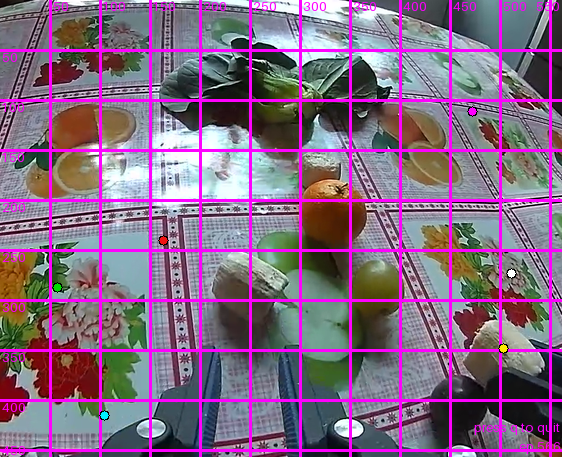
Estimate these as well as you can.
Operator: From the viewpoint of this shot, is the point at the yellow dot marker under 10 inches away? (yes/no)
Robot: yes
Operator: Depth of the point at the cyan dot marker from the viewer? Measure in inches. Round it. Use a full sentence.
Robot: The scene depth at the point at the cyan dot marker is 5 inches.
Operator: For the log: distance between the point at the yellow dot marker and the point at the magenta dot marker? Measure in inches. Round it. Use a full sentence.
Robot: The segment joining the point at the yellow dot marker and the point at the magenta dot marker has a length of 11 inches.
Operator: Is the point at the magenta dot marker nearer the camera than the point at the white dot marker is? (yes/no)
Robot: no
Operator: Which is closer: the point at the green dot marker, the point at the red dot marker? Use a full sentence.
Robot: The point at the green dot marker and the point at the red dot marker differ in depth, and the closer of them is the point at the green dot marker.
